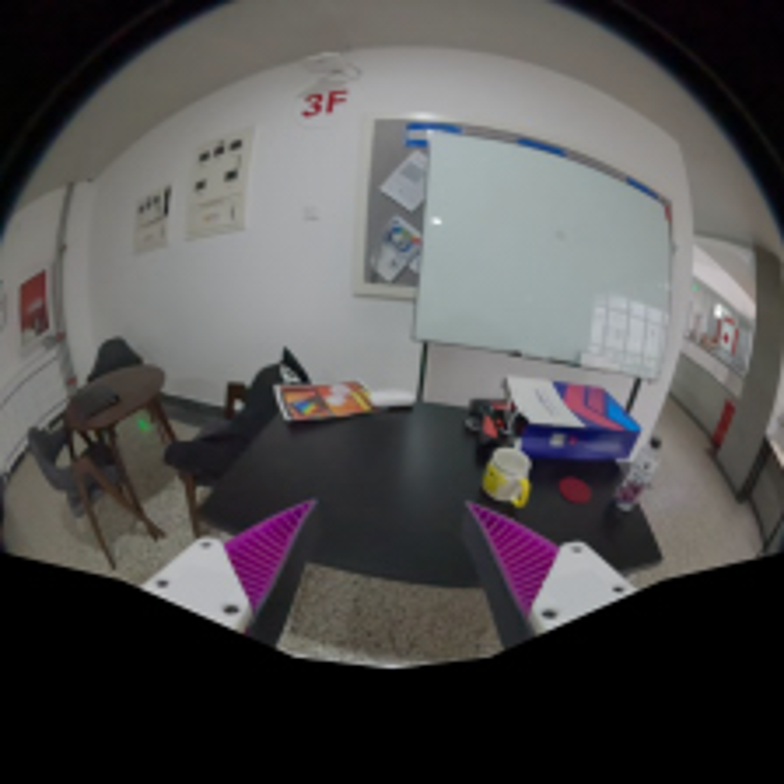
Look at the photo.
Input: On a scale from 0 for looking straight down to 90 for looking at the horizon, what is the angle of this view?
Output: 63°
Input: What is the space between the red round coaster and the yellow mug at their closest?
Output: 129 millimeters
